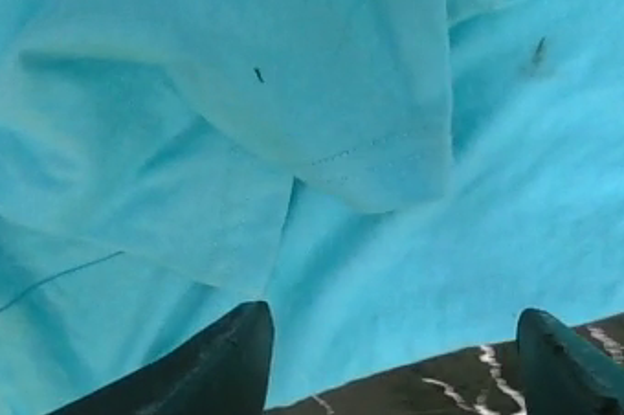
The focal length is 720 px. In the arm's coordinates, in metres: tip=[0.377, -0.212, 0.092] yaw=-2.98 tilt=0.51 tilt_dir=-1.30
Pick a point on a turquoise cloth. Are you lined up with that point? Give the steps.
Turquoise cloth: at (406, 63)
Going straight down, the gripper lands at: (410, 212)
Error right in the picture ≈ -0.001 m
Error up in the picture ≈ 0.046 m
Picture right, in the arm's axes = (cos(yaw), sin(yaw)) = (cos(-2.98), sin(-2.98)) = (-0.987, -0.161)
Picture up, in the arm's axes = (-sin(yaw), cos(yaw)) = (0.161, -0.987)
Move = error right × picture right + error up × picture up = -0.001 × (-0.987, -0.161) + 0.046 × (0.161, -0.987) = (0.008, -0.045) m
Goal = tip + move = (0.377, -0.212) + (0.008, -0.045) = (0.385, -0.257) m
Distance to move = √(0.008² + (-0.045)²) = 0.046 m
Lined up (within 0.02 m)? 0.046 ≥ 0.02, so no
